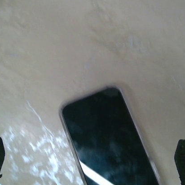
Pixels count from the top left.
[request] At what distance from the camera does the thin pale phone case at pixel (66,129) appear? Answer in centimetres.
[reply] 20.2 centimetres
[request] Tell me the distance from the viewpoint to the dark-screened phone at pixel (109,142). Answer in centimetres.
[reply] 19.2 centimetres
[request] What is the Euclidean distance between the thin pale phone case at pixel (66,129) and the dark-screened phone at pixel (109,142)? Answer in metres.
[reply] 0.051 metres
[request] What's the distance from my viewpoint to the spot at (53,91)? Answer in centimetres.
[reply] 21.1 centimetres
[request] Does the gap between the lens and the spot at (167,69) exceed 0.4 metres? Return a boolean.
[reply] false
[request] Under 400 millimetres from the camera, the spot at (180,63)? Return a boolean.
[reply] true
